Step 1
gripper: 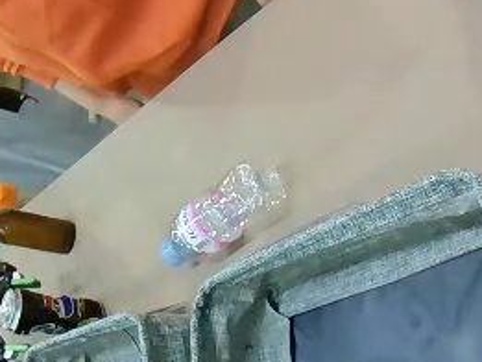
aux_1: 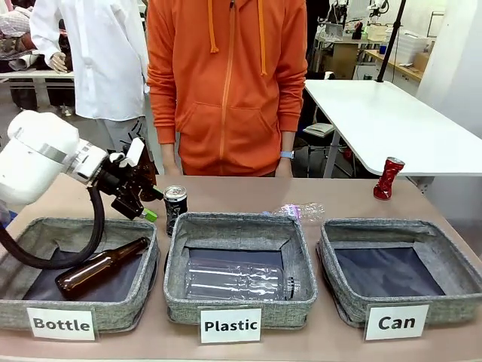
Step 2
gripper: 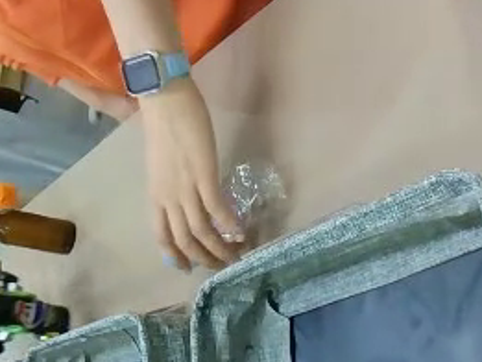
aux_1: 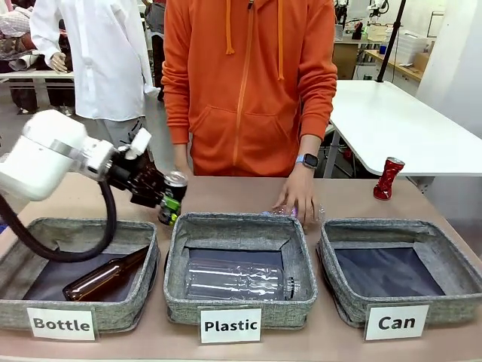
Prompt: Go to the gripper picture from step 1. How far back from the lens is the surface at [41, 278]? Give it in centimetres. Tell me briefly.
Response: Roughly 106.8 cm from the viewpoint.

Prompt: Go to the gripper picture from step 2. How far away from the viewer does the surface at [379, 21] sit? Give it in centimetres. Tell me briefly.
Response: Its depth is about 56.6 cm.

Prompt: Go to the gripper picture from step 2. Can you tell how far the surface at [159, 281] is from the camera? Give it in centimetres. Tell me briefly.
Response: 76.6 cm or so.

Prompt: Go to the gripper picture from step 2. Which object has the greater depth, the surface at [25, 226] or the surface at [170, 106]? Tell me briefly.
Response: The surface at [25, 226], by depth.

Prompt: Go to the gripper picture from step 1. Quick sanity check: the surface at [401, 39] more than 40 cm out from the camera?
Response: Yep.

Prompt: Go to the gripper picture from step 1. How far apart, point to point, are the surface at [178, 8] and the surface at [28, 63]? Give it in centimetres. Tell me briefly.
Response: Somewhere around 20.9 cm.

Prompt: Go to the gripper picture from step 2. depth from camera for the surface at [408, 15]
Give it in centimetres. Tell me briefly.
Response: I'd say 54.0 cm.

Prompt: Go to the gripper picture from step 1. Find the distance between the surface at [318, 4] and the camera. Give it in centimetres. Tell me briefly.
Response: Somewhere near 63.9 cm.

